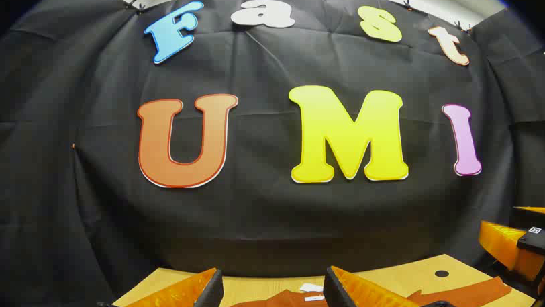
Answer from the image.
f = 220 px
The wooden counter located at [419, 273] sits 471 millimetres from the camera.
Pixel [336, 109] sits 563 millimetres from the camera.
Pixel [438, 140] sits 561 millimetres from the camera.
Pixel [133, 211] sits 527 millimetres from the camera.
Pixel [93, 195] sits 515 millimetres from the camera.
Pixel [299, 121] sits 563 millimetres from the camera.
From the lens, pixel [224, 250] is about 535 millimetres away.
